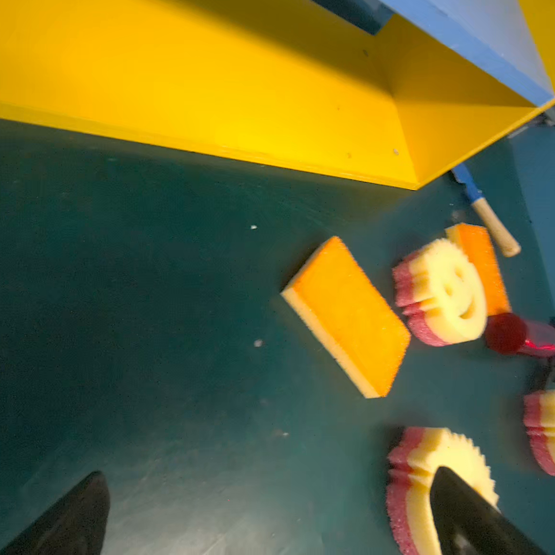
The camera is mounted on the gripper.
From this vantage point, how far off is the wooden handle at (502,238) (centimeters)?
Its depth is about 45.1 cm.
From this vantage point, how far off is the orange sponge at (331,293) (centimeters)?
25.4 cm, roughly.
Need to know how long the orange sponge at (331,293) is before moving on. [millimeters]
Approximately 117 mm.
